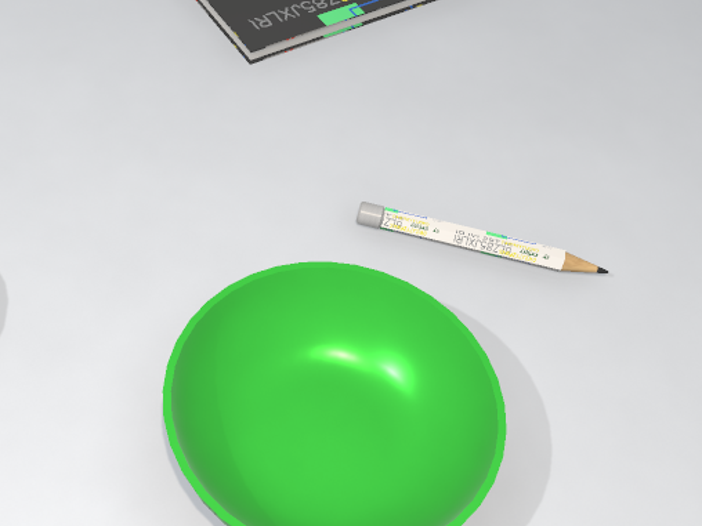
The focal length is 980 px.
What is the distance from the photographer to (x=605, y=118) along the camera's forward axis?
0.530m

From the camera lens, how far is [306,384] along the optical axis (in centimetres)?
39.7

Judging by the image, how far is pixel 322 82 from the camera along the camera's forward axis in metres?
0.516

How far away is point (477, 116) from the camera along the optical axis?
0.516 meters

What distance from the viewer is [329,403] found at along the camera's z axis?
0.393 meters

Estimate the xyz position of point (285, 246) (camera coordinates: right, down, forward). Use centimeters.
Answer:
(-3.0, -0.8, 44.5)

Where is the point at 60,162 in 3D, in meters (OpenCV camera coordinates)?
(-0.138, -0.048, 0.455)

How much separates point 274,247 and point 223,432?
0.102 metres

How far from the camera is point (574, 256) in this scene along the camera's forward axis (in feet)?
1.492

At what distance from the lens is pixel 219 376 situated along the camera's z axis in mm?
382

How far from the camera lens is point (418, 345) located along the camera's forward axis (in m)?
0.398
